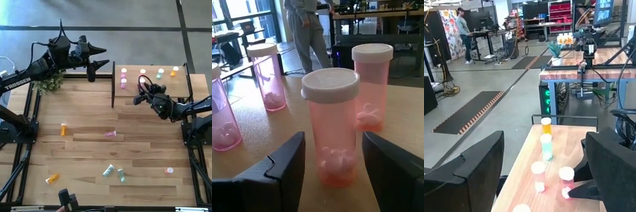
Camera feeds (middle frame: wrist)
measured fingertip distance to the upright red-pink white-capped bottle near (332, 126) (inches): 1.0
